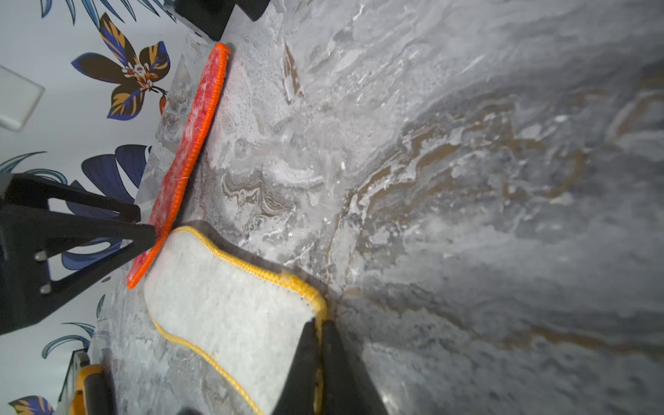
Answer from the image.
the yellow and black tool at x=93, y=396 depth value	0.242 meters
